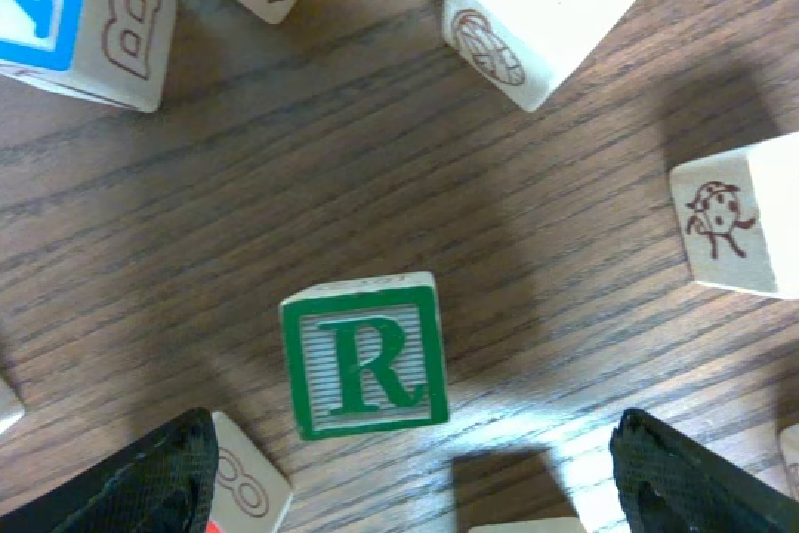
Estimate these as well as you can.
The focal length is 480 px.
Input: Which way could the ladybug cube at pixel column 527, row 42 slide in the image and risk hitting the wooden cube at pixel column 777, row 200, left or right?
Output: Right.
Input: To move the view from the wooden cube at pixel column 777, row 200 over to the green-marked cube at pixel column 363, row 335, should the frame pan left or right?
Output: Left.
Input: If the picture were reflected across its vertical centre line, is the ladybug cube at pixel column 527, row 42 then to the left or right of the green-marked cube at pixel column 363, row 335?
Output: Left.
